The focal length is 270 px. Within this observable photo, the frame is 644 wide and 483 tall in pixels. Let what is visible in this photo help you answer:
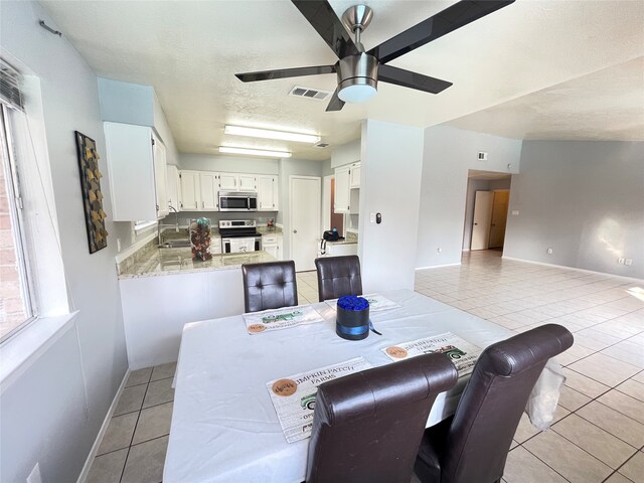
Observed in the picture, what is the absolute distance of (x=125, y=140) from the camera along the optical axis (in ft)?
6.82

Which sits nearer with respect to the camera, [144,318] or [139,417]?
[139,417]

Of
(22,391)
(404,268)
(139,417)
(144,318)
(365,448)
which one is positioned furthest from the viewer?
(404,268)

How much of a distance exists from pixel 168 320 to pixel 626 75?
4972 mm

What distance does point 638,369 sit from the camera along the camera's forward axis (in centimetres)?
240

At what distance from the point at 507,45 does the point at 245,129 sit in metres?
2.75

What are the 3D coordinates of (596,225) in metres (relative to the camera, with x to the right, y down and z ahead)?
(5.59, -0.32, 5.44)

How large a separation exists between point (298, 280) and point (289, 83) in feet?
11.5

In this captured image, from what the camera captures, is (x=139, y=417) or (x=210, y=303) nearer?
(x=139, y=417)

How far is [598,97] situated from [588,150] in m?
3.08

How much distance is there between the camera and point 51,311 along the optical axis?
4.45 feet

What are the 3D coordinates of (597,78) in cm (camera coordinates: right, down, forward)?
(279, -164, 270)

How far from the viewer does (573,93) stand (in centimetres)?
311

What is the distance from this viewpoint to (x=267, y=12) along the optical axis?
1.36m

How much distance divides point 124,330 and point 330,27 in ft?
8.63

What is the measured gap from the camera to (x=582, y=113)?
3.78 m

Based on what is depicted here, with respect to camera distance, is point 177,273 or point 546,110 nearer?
point 177,273

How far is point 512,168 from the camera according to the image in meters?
6.40

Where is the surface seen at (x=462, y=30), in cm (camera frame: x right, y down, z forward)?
(79, -118, 149)

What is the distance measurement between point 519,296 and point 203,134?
5336mm

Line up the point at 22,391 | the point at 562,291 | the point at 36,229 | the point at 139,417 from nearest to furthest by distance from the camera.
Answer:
the point at 22,391, the point at 36,229, the point at 139,417, the point at 562,291

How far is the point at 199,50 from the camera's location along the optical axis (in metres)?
1.70

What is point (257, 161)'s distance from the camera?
5531 mm
